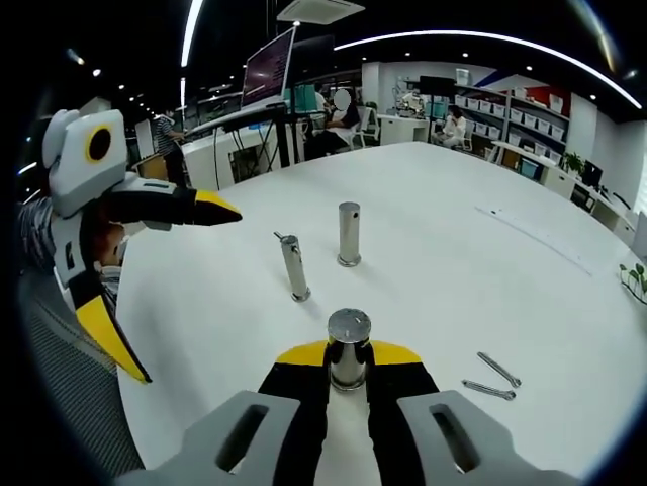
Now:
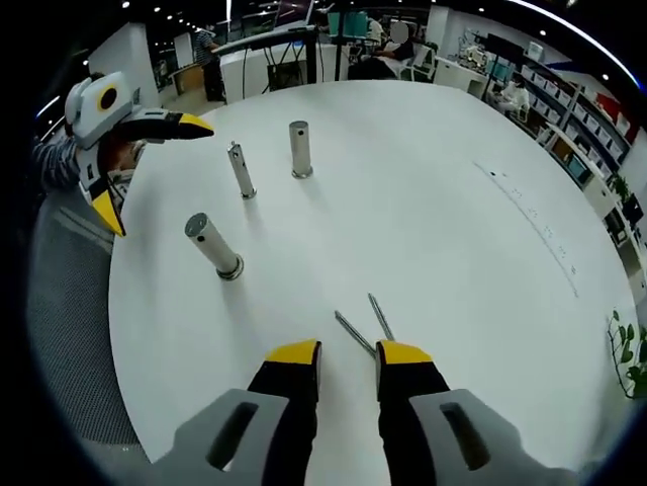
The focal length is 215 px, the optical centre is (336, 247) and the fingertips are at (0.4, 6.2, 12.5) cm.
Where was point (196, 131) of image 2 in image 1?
[218, 213]
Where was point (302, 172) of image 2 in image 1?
[351, 260]
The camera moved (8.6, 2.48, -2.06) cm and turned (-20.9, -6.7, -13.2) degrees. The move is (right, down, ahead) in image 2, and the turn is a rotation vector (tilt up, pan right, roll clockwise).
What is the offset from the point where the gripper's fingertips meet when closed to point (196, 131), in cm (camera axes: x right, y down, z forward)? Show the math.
Same point in image 1: (218, 213)
Lens distortion: too large to triangulate
Estimated depth ≈ 17.7 cm
Right of the camera ≈ -15.7 cm
Down from the camera ≈ -13.1 cm
From the fingertips = (right, down, depth) − fingertips = (-15.7, -13.1, 17.7) − (0.4, 6.2, 12.5) = (-16.1, -19.3, 5.2) cm
Would closing now pinch that exact spot? no
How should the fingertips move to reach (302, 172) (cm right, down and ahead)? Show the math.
Same point in image 1: (351, 260)
Lens distortion: small
With the camera's turn undone = (351, 260) rotated by (20.9, 6.7, 13.2) degrees = (384, 186)
Shift in x = 384 − 302 = 82 px
Pixels from centre = 384 − 336 = 48 px
Depth = (focal length × move right − pixels from centre × move ahead) / shift = (215 × 8.6 − 48 × (-2.06)) / 82 = (1849 − (-98.88)) / 82 = 1947.88 / 82 = 23.8 cm
Right of the camera ≈ -3.9 cm
Down from the camera ≈ -8.7 cm
From the fingertips = (right, down, depth) − fingertips = (-3.9, -8.7, 23.8) − (0.4, 6.2, 12.5) = (-4.3, -14.9, 11.3) cm
Would closing now pinch that exact spot? no
